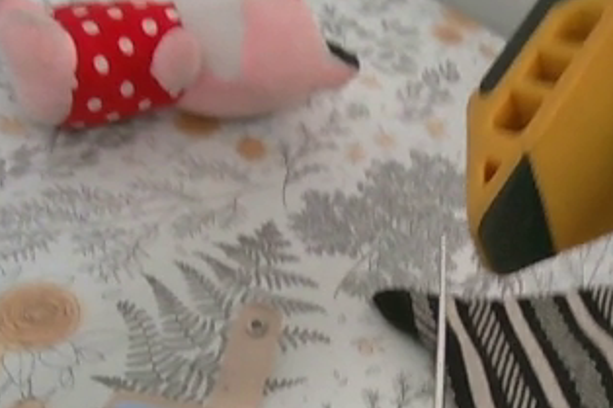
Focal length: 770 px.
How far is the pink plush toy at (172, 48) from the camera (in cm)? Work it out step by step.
Physical size ~ 17.4 cm
Opposite edges: (7, 65), (320, 33)
Size in the image = sqrt((320 - 7)**2 + (65 - 33)**2) = 315 px
Depth = focal length * physical size / size in the image = 770 * 17.4 / 315 = 42.5 cm
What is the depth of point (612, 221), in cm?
17.6
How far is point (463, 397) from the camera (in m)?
0.381
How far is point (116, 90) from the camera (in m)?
0.417
